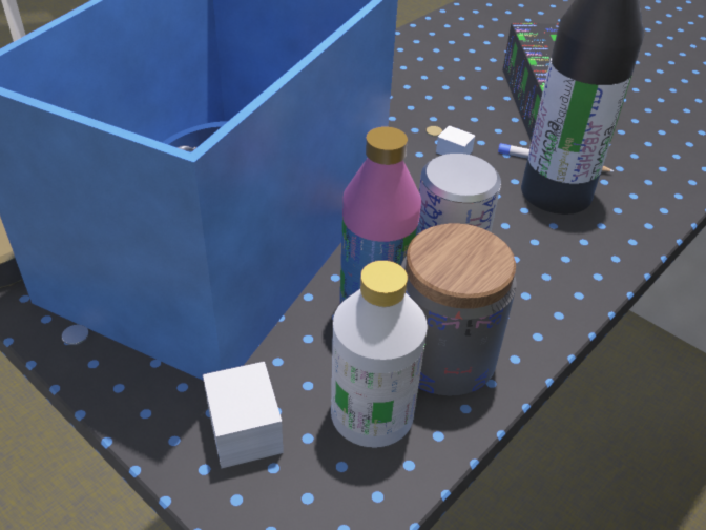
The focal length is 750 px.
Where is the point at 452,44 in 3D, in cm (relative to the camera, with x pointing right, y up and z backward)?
(13.8, 30.7, -104.7)

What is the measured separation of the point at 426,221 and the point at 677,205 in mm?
331

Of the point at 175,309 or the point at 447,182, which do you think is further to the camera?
the point at 447,182

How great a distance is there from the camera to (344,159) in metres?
0.668

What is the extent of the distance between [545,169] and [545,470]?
3.073 feet

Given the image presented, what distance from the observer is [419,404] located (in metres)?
0.597

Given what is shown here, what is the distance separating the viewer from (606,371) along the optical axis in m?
1.708

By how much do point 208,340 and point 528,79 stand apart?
522 mm

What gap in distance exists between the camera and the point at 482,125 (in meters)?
0.898

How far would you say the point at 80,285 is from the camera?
1.981ft

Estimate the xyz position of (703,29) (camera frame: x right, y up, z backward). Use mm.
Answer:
(520, 349, -1111)

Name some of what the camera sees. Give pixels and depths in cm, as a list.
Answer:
- coin (75, 334): 63.4 cm
- bottle (376, 358): 49.6 cm
- block (244, 414): 53.5 cm

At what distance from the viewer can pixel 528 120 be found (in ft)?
2.890

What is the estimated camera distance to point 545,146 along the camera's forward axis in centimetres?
74.1

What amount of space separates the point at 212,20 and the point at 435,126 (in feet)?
0.937

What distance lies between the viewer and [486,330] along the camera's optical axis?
1.806 feet

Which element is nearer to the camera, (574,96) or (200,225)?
(200,225)

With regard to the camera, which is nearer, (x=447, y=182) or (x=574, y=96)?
(x=447, y=182)
